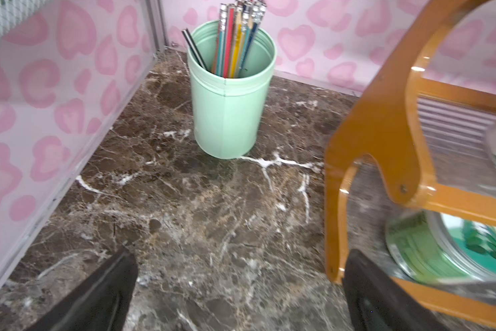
range to the mint-green pencil cup seen at (229, 99):
25 cm
range to the bottom green jar seen at (456, 249):
21 cm
the mint-green pencil cup seen at (229, 99) alignment move from the gripper's centerline:
left by 1 cm / up by 1 cm
TCP lateral offset to the bottom green jar seen at (456, 249):
right by 20 cm
